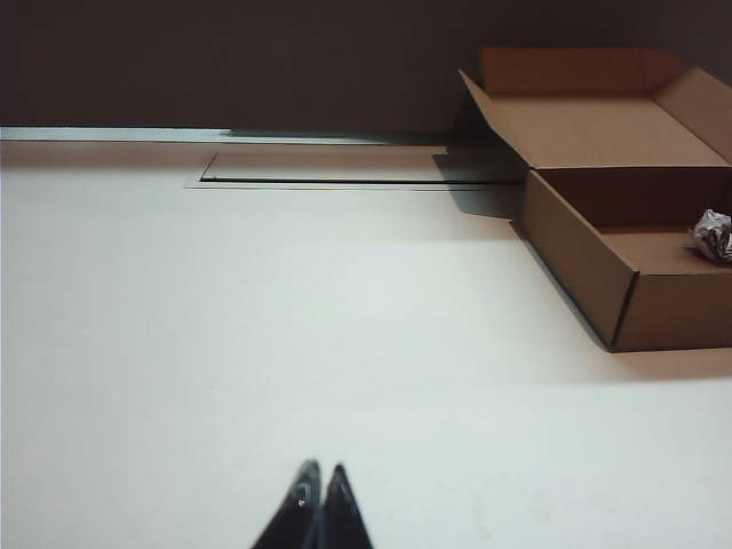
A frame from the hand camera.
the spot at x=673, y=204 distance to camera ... 503 mm
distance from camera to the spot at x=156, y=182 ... 583 mm
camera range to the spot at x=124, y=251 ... 455 mm
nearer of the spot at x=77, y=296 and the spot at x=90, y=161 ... the spot at x=77, y=296
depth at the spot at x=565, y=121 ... 557 mm
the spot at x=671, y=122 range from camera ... 566 mm
